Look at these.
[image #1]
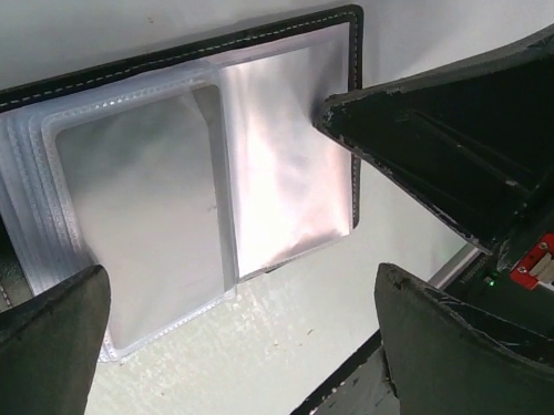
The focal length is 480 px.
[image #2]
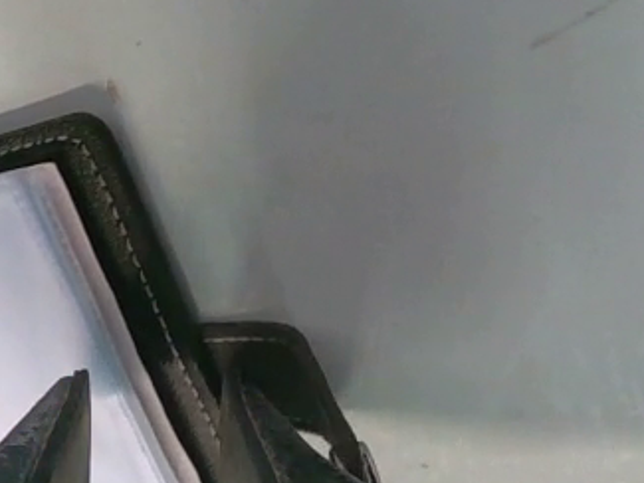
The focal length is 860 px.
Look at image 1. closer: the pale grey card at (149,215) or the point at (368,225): the pale grey card at (149,215)
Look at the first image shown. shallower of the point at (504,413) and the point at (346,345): the point at (504,413)
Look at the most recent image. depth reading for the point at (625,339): 123 mm
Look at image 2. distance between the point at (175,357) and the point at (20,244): 33 mm
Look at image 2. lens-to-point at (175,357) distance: 143 mm
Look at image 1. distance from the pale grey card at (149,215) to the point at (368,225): 141 mm
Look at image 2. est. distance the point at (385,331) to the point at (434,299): 10 mm
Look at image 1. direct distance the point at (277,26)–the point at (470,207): 92 mm
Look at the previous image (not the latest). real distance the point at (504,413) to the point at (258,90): 131 mm
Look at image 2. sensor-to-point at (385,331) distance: 134 mm
